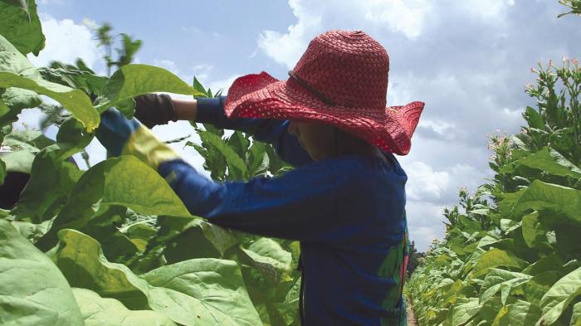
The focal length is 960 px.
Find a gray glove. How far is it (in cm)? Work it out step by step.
Pixel: (154, 109)
Opposite edges: (135, 106), (174, 112)
Size in the image = sqrt((174 - 135)^2 + (112 - 106)^2) = 39 px
Physical size: about 8.0 cm
Distance = focal length * physical size / size in the image = 960 * 8.0 / 39 = 196.9 cm
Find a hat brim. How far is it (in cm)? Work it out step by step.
Pixel: (319, 111)
Opposite edges: (229, 91), (413, 131)
Size in the image = sqrt((413 - 229)^2 + (131 - 91)^2) = 188 px
Physical size: about 38.5 cm
Distance = focal length * physical size / size in the image = 960 * 38.5 / 188 = 196.6 cm
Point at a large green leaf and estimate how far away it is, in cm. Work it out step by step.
Pixel: (115, 192)
Opposite edges: (39, 243), (167, 183)
Size in the image = sqrt((167 - 39)^2 + (243 - 183)^2) = 141 px
Physical size: about 22.0 cm
Distance = focal length * physical size / size in the image = 960 * 22.0 / 141 = 149.8 cm
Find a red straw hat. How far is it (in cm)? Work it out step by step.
Pixel: (333, 91)
Opposite edges: (235, 81), (422, 103)
Size in the image = sqrt((422 - 235)^2 + (103 - 81)^2) = 188 px
Physical size: about 39.1 cm
Distance = focal length * physical size / size in the image = 960 * 39.1 / 188 = 199.7 cm
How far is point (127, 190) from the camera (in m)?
1.515
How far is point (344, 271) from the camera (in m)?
1.976
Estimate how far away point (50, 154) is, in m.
1.461
